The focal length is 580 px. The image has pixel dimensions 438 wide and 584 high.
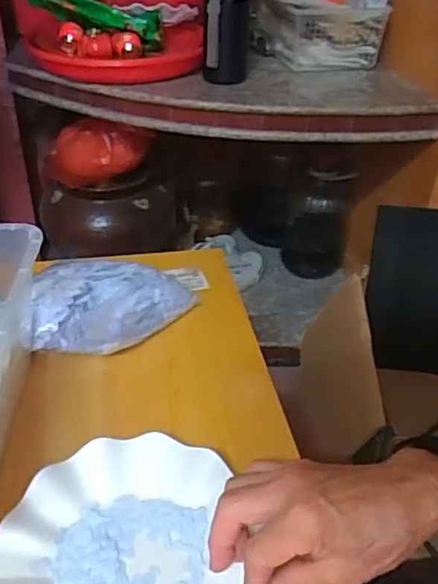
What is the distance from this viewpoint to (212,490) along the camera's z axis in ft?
1.50

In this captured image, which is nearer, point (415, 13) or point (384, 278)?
point (384, 278)

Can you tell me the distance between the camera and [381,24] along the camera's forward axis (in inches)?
42.52

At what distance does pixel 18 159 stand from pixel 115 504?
1.06 m

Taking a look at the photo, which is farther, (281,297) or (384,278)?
(281,297)

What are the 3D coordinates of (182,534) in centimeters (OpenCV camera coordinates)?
(-2.7, 17.9, 43.3)

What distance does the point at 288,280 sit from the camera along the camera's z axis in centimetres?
146.9

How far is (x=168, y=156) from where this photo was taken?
54.07 inches

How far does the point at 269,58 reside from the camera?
1.17 metres

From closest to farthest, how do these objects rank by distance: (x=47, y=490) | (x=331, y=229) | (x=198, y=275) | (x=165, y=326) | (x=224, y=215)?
1. (x=47, y=490)
2. (x=165, y=326)
3. (x=198, y=275)
4. (x=331, y=229)
5. (x=224, y=215)

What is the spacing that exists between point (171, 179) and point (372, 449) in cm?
101.5

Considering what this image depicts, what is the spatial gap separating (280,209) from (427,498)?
1184 mm

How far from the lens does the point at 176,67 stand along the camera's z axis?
1.01 m

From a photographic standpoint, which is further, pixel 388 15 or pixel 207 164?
pixel 207 164

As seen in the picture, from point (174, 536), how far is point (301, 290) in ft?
3.46

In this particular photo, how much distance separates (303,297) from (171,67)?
25.27 inches

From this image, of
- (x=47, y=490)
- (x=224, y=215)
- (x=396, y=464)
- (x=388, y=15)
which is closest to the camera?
(x=396, y=464)

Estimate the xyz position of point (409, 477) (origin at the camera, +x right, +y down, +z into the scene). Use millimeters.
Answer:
(119, 116, 369)

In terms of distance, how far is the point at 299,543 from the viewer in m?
0.34

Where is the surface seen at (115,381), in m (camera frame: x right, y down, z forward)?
(-0.102, 0.088, 0.571)

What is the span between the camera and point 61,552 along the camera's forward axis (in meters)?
0.42

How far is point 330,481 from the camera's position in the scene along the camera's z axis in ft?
1.19

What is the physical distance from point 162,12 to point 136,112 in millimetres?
222
